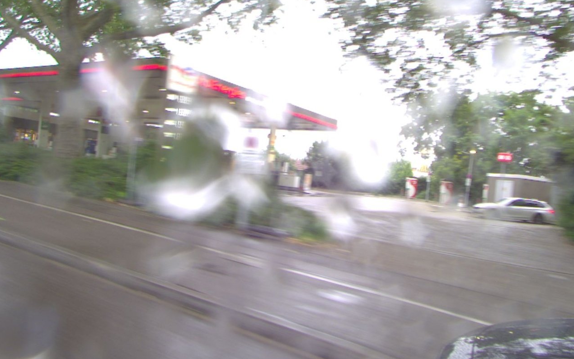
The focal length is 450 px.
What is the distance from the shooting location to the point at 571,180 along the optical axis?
20458 mm

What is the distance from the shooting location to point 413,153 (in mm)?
57289

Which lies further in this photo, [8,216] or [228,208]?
[228,208]

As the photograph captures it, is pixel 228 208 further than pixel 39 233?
Yes

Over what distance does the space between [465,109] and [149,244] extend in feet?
59.7

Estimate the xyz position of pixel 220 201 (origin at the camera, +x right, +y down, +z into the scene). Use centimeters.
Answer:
(-169, 54, 1156)

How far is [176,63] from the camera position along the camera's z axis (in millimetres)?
12908

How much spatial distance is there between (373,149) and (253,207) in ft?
170

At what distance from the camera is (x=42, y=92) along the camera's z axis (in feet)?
105

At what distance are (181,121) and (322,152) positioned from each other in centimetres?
3379

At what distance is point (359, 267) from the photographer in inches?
296

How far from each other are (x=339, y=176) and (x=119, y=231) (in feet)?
134

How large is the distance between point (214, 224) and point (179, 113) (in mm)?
4243

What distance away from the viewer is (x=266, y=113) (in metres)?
29.4

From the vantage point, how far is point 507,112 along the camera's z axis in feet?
120

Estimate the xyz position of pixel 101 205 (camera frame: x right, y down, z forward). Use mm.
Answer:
(-4888, 668, 11961)

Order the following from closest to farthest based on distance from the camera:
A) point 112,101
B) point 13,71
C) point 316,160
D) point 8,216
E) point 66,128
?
point 8,216, point 66,128, point 13,71, point 112,101, point 316,160

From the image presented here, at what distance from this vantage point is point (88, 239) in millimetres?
7571

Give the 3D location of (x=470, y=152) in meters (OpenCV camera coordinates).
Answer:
(17.00, -2.41, 40.70)

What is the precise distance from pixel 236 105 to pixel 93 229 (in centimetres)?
1967

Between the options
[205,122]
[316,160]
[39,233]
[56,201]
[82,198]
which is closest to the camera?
[39,233]

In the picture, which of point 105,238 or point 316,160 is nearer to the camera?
point 105,238

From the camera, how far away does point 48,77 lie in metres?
26.1
